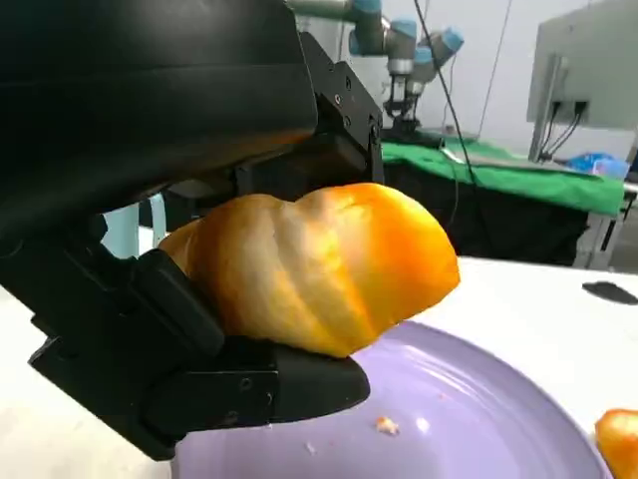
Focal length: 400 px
Ranking pixel (287, 446) and pixel (521, 51) by distance from the camera, which comes out farther?
Pixel (521, 51)
Where along the depth axis is pixel (403, 189), counting from the camera? A rough figure will do. Don't use digits.
Seventy-eight centimetres
how far away is pixel (567, 295) from the camera in this shot
A rough figure will do. Don't use digits.
Forty-four centimetres
Give me the difference in range between pixel (504, 125) and pixel (569, 329), the first being farther. A rough figure will do. Don't use digits.
One hundred fifty-six centimetres
need distance pixel (521, 51) to pixel (403, 189)
A rough figure will do. Don't use digits.
One hundred fifty-three centimetres
what depth is pixel (578, 144) at
A rough figure will do. Don't use digits.
One hundred seventy-four centimetres
I'm wondering how far pixel (578, 144) is from pixel (569, 329). A rough figure will do. Don't use digits.
One hundred seventy-four centimetres
